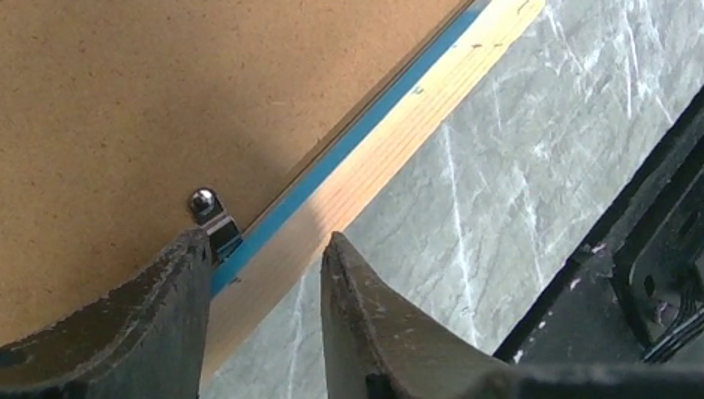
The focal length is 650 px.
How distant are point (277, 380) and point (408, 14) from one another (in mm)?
112

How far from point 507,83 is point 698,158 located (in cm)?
12.6

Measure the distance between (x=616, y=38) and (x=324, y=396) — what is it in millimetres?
172

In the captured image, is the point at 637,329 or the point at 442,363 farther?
the point at 637,329

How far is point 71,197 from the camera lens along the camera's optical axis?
14.0 centimetres

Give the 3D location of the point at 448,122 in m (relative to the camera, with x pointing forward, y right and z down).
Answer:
(0.207, 0.030, -0.025)

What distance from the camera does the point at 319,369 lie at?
0.639ft

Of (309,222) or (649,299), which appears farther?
(649,299)

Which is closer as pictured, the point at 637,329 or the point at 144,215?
the point at 144,215

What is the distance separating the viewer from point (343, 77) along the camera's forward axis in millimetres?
179

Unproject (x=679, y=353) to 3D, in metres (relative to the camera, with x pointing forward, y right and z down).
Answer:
(0.313, 0.149, 0.070)

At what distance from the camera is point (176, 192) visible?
156mm

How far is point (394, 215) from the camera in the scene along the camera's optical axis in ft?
0.66

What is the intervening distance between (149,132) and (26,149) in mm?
28

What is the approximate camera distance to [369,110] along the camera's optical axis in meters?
0.19

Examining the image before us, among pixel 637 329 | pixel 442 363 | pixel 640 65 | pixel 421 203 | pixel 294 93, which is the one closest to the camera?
pixel 442 363

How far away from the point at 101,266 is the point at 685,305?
10.13 inches

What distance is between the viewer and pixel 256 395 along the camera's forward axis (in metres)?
0.18

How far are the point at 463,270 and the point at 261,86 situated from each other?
0.10 metres

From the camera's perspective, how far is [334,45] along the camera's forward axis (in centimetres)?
17.5

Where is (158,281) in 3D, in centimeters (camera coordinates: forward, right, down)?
(10.5, -3.2, 1.3)

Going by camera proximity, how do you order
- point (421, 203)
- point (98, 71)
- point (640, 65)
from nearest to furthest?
point (98, 71)
point (421, 203)
point (640, 65)

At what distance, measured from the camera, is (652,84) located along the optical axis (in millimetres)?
274
